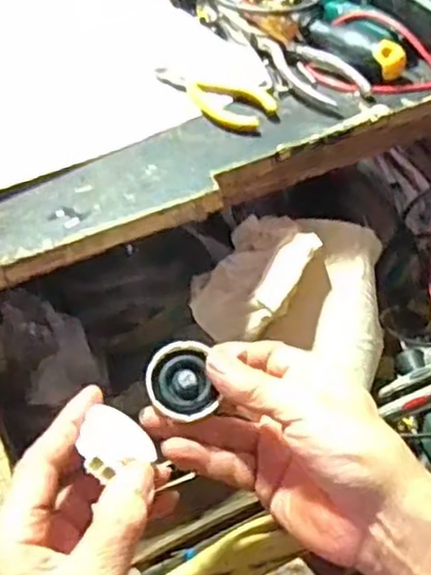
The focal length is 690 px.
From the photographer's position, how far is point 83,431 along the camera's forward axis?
1.128 ft

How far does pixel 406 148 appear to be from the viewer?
566 mm

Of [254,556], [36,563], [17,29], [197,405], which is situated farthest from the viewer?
[17,29]

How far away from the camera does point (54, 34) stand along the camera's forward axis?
543 mm

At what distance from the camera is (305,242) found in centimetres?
47.1

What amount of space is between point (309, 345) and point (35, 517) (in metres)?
0.23

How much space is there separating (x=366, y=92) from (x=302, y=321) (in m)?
0.17

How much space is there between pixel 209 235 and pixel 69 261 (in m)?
0.15

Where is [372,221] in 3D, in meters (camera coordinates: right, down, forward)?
(0.133, -0.056, 0.587)

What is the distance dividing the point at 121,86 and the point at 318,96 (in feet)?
0.47

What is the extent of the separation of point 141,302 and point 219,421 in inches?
6.47

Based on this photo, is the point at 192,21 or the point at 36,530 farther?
the point at 192,21

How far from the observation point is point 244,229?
519 mm

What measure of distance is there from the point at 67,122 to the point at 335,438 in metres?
0.29

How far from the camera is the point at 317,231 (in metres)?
0.49

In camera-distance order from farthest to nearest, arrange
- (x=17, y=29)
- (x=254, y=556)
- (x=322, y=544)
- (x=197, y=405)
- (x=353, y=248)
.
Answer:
(x=17, y=29)
(x=353, y=248)
(x=254, y=556)
(x=197, y=405)
(x=322, y=544)

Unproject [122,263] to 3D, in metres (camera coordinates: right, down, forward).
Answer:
(-0.072, -0.019, 0.536)

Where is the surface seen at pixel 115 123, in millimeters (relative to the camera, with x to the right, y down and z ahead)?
(-71, -116, 488)

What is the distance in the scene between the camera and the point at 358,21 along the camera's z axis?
504mm

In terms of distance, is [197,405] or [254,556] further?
[254,556]

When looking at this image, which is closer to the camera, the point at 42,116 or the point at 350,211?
the point at 42,116

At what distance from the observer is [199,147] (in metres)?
0.46

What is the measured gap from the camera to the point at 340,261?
1.615ft
